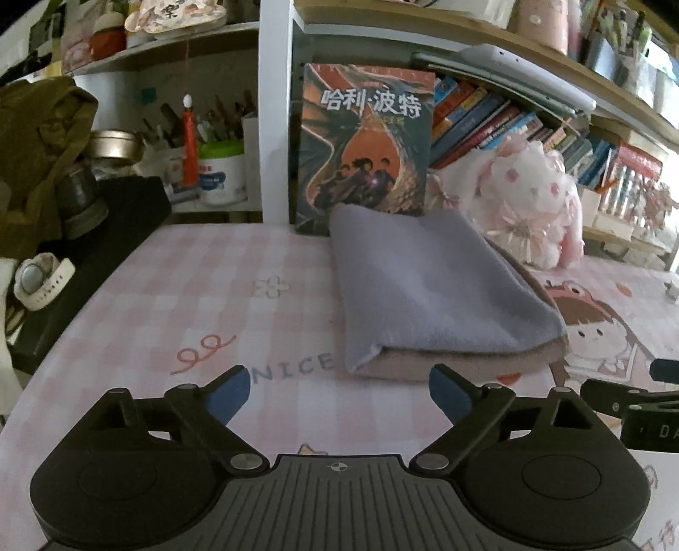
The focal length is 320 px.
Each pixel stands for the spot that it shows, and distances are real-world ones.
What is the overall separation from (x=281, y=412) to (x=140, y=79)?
0.796 meters

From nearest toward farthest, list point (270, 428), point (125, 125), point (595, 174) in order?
point (270, 428) < point (595, 174) < point (125, 125)

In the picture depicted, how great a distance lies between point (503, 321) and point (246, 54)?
0.671 metres

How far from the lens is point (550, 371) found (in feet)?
0.769

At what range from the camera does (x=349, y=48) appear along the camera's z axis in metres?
0.495

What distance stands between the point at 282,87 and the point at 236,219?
0.709 ft

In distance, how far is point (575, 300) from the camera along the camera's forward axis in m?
0.328

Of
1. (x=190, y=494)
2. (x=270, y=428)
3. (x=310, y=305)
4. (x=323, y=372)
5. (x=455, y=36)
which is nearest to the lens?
(x=190, y=494)

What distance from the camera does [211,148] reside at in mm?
442

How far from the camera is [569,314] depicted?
0.994 feet

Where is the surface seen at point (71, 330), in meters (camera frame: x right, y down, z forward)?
(-0.271, 0.038, 0.233)

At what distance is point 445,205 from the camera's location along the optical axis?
1.323 ft

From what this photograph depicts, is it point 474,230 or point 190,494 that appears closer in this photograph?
point 190,494

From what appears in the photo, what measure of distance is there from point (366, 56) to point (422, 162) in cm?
34.5

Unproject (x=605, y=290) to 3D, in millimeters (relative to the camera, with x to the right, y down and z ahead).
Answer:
(402, -3, 358)

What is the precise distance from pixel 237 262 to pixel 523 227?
0.359 meters

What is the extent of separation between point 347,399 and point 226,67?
2.222 ft

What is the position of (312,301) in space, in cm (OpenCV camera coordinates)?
(-2.7, 0.9, 29.9)

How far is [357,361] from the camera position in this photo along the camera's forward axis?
0.655 ft

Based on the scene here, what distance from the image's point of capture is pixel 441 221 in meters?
0.342

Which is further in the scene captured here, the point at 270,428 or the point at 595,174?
the point at 595,174

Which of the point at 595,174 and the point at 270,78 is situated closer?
the point at 270,78

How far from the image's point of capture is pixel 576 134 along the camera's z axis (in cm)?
41.6
